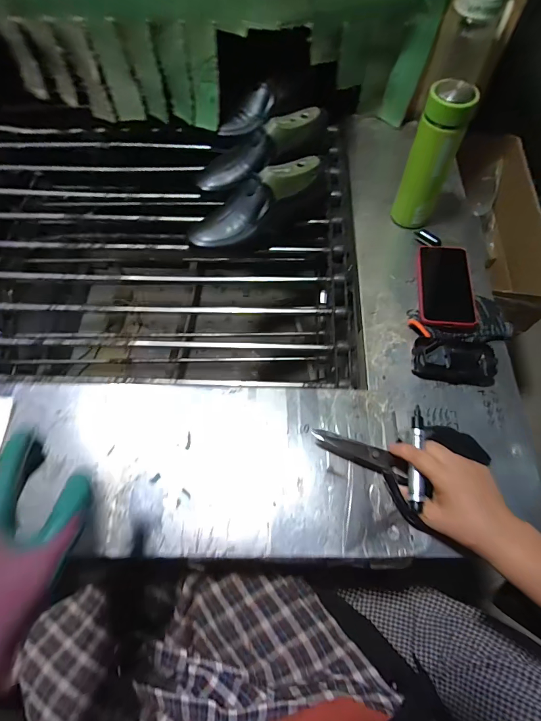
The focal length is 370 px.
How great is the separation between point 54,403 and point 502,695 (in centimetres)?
68.2

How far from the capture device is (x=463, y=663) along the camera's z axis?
1.578ft

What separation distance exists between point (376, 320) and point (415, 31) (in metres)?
0.50

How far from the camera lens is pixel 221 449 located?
1.523 feet

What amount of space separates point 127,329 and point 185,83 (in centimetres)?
83.0

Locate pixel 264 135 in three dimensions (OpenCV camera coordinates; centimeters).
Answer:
(-0.8, -38.4, 65.6)

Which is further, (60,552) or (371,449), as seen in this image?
(371,449)

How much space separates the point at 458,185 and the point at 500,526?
57.2 cm

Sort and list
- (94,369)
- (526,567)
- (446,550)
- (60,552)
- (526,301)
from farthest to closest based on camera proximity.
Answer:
1. (94,369)
2. (526,301)
3. (446,550)
4. (526,567)
5. (60,552)

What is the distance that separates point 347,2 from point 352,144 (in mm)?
197

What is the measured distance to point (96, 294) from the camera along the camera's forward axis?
135.5 centimetres

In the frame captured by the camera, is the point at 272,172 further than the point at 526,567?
Yes

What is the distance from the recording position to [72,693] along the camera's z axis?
1.495ft

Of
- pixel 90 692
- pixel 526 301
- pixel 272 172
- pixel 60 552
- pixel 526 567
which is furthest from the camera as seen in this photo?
pixel 526 301

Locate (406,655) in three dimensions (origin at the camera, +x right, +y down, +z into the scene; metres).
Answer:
(0.205, 0.445, 0.523)

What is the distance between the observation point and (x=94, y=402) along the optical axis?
0.49 meters

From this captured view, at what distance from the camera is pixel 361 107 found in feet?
2.45

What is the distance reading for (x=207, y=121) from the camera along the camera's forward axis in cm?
74.1

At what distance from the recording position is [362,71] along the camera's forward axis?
685 millimetres

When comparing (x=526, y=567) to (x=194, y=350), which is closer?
(x=526, y=567)

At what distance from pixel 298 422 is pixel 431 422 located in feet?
0.58

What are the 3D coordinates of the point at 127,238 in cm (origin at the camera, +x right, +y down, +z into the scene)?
(-36.2, -30.8, 97.8)

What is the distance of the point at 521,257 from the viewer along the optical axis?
817 millimetres
